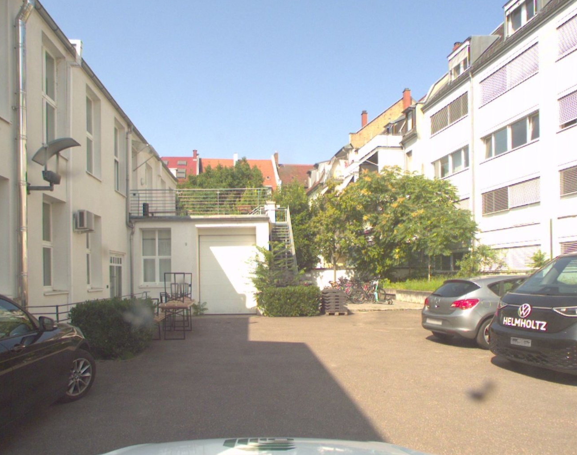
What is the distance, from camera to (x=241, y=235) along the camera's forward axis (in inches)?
727

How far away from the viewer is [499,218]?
23884 mm

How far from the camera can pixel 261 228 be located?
17867 mm

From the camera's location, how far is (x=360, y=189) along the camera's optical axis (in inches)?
1023

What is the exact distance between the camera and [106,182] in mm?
14887

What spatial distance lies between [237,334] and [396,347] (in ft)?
12.9

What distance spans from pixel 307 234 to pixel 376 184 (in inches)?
239

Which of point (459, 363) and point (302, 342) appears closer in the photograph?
point (459, 363)

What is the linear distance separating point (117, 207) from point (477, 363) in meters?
13.4

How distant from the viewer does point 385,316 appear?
15633mm

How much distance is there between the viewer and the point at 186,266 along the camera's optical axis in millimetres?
17416

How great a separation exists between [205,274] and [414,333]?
9.81 metres

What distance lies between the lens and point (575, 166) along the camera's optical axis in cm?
1941

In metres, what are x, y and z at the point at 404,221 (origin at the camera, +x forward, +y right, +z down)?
(23.45, 6.01, -0.25)

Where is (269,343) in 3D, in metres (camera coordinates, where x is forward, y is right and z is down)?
(9.18, -0.43, 2.50)

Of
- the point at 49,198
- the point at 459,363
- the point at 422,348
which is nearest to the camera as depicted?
the point at 459,363

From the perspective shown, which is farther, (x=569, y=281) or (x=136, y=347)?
(x=136, y=347)

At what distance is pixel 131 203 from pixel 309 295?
8373 millimetres

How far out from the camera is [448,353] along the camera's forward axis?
822 centimetres

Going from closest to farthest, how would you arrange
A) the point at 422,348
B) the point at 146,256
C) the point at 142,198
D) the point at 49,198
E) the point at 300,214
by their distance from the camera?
1. the point at 422,348
2. the point at 49,198
3. the point at 146,256
4. the point at 142,198
5. the point at 300,214

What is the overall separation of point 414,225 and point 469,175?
601 cm

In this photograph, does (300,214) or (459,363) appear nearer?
(459,363)

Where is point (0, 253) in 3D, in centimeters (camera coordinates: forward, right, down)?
(849, -598, 52)
